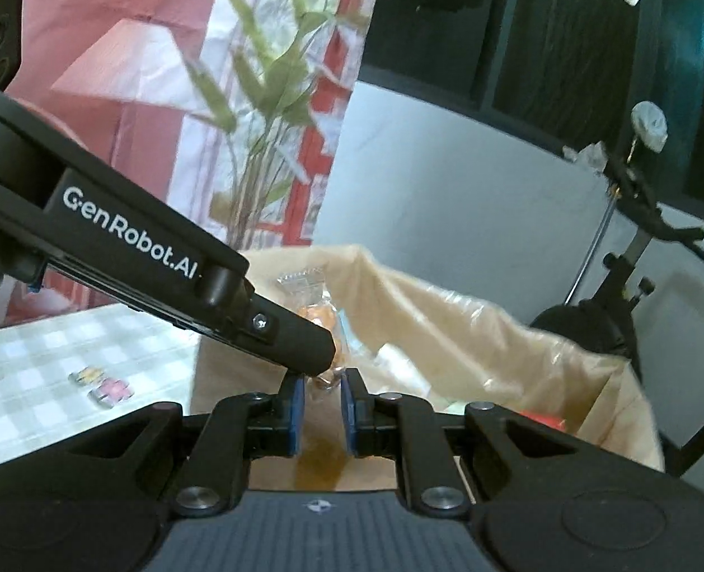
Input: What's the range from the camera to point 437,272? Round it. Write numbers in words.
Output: one hundred thirty-six centimetres
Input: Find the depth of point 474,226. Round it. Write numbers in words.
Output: one hundred thirty-three centimetres
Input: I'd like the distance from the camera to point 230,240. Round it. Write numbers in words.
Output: seventy-six centimetres
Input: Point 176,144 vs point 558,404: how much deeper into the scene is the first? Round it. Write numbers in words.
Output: twenty-five centimetres
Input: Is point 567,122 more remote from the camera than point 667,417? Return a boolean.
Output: true
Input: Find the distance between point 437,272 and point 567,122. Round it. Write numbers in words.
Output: eighty-three centimetres
